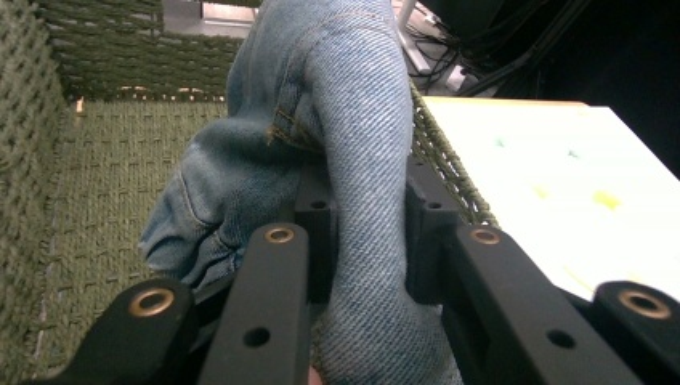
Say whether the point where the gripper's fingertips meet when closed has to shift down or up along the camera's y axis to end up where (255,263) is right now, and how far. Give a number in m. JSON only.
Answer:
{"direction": "down", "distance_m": 0.018}

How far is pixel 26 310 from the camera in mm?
204

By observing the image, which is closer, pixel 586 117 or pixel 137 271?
pixel 137 271

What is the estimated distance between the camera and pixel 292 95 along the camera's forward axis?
103mm

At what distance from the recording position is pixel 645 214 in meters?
0.47

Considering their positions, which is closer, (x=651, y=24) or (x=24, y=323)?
(x=24, y=323)

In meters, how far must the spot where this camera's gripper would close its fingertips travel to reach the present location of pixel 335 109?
0.03

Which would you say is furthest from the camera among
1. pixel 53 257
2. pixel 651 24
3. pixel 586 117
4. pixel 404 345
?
pixel 651 24

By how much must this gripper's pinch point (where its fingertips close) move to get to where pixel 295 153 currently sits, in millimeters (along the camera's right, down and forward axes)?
(-19, -8, 4)

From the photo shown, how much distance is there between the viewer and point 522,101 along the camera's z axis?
554 millimetres

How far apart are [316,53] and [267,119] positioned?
0.03 m

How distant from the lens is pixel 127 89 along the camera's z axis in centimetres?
32.4

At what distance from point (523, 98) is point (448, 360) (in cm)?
170.7

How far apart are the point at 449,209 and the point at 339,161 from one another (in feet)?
0.10

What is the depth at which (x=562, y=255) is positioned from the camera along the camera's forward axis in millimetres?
374

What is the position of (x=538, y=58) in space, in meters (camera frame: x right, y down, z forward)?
(0.828, -0.562, 1.446)

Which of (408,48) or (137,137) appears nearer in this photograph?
(137,137)

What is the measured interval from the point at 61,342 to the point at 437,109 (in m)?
0.45

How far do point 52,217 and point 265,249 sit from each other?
10.20 inches

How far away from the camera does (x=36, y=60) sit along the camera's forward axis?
24.7 cm

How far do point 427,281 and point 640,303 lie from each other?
0.04m

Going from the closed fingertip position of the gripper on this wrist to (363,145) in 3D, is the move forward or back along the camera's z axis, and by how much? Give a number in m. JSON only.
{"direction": "back", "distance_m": 0.021}

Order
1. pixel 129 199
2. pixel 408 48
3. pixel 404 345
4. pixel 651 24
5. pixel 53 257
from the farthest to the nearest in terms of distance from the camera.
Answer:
pixel 408 48 → pixel 651 24 → pixel 129 199 → pixel 53 257 → pixel 404 345

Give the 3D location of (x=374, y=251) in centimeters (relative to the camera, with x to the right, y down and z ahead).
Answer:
(0.8, 1.4, 8.2)

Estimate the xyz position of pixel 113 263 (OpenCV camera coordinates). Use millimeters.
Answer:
(-158, 49, 240)

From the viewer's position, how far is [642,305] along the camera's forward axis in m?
0.06

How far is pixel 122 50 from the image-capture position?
298mm
